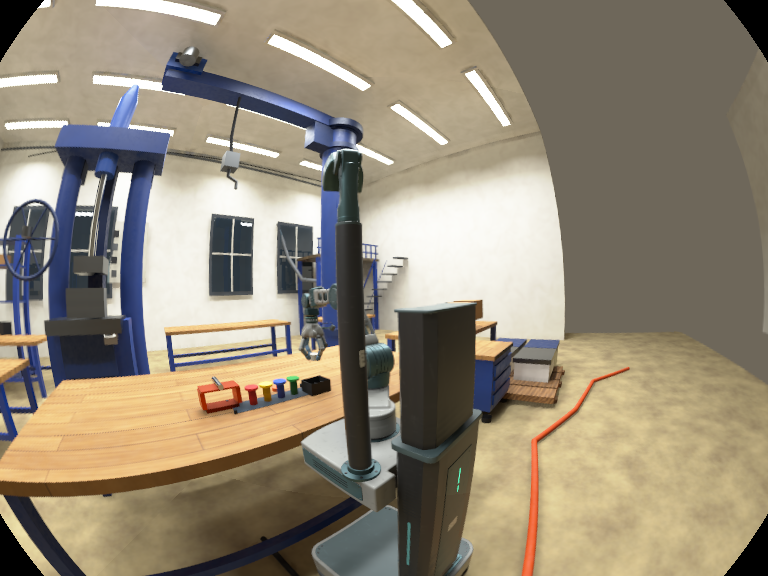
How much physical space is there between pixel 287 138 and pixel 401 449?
6923 mm

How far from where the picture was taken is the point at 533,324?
550.8cm

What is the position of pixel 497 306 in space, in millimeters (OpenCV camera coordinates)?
(2756, 449, 6118)

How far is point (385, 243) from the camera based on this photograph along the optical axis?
8.483 m

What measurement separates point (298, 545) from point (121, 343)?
2.250m

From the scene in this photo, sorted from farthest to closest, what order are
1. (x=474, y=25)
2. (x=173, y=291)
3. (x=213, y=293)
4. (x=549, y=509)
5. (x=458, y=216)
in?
(x=458, y=216)
(x=213, y=293)
(x=173, y=291)
(x=474, y=25)
(x=549, y=509)

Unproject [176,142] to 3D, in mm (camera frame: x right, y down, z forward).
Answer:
(-5117, -3588, 4530)

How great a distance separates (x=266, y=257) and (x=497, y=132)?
6.968 m

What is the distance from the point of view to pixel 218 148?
5.371m

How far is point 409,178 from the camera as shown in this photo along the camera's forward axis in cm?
779.3

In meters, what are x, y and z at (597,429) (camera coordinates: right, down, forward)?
(1.820, 1.206, 1.549)

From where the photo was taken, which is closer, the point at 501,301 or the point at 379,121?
the point at 379,121

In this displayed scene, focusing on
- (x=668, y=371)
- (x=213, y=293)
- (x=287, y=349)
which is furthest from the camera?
(x=213, y=293)

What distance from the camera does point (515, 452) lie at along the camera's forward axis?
62.35 inches

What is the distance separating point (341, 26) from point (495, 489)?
5.322 meters

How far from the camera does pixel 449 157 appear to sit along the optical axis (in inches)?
269.29

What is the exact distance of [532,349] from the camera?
3133 mm

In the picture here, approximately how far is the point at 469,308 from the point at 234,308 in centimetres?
703.1

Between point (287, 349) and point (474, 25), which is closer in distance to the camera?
point (474, 25)

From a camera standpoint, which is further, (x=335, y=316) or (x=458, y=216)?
(x=458, y=216)

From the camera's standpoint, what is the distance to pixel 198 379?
1.203 metres

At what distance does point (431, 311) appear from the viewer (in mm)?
456

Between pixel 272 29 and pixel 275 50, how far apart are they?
46.0 cm
